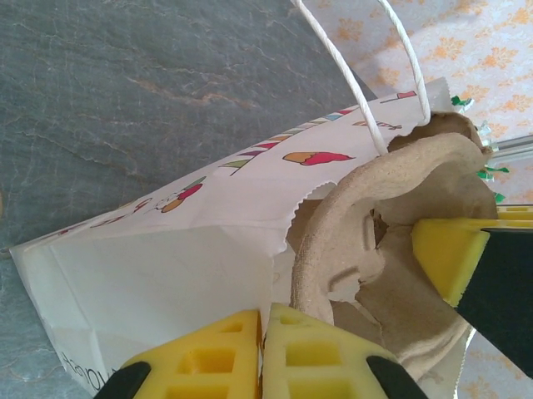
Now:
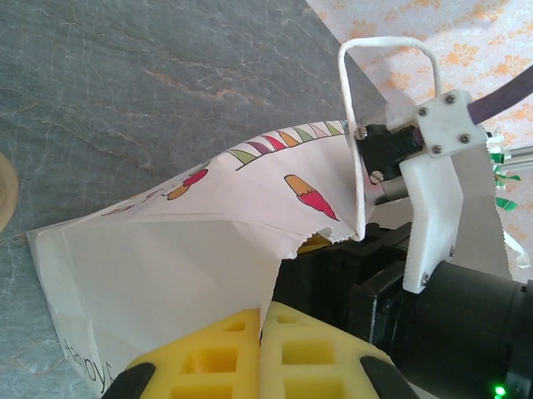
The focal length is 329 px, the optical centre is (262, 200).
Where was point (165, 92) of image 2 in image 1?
[150, 99]
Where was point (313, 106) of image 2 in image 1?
[301, 106]
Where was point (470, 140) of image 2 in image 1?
moved
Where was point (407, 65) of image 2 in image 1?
[395, 60]
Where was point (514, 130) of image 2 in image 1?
[505, 121]
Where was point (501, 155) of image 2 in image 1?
[489, 147]
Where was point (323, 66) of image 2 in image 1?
[310, 65]
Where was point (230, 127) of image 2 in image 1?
[217, 131]
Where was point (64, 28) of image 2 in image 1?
[45, 41]
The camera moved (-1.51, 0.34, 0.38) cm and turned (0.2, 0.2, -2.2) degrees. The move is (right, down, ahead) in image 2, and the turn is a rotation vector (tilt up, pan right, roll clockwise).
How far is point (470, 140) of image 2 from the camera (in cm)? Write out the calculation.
Same point in image 1: it moved, so can't triangulate
Estimated depth ≈ 11.2 cm
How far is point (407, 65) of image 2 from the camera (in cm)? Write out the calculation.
Same point in image 1: (395, 60)
Lens distortion: small
With the camera's turn undone = (395, 60) rotated by (-0.2, -0.2, 2.2) degrees = (399, 67)
Disparity in x = 399 - 407 = -8 px, too small to triangulate
Estimated depth ≈ 66.0 cm
